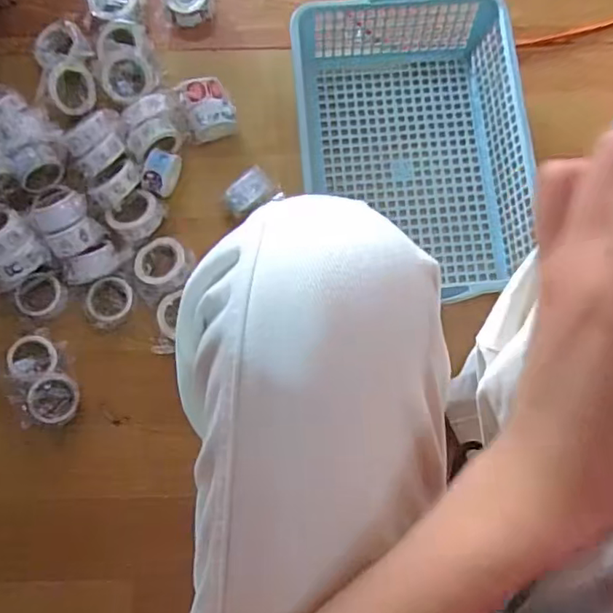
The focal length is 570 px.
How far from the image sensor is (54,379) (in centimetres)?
61.4

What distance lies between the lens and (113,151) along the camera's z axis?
0.65 m

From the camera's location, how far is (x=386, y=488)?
0.25 m

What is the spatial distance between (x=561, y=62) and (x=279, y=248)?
64.7 cm

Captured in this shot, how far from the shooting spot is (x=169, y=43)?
727 millimetres

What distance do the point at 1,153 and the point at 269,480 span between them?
52.3 cm

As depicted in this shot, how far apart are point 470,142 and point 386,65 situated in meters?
0.15

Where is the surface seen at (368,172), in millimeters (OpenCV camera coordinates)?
(77, -167, 708)

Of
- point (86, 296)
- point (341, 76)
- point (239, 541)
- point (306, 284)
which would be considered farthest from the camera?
point (341, 76)

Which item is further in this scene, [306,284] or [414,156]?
[414,156]

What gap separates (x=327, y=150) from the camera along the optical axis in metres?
0.71

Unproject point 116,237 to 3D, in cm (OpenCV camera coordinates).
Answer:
(-21.7, -7.8, 64.6)

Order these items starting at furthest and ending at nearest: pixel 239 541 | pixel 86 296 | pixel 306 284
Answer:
pixel 86 296 > pixel 239 541 > pixel 306 284

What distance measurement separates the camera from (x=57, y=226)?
610 millimetres

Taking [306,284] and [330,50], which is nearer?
[306,284]

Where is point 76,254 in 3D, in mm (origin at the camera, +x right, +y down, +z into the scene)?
(-251, -57, 619)

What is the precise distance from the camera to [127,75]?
0.69 m

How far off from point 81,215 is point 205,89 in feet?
0.68

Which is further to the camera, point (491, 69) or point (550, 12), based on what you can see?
point (550, 12)

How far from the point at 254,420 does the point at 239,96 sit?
0.58 m

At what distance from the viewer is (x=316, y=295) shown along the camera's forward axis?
227mm

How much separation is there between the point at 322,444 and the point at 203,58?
0.63 metres

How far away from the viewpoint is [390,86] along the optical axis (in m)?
0.73
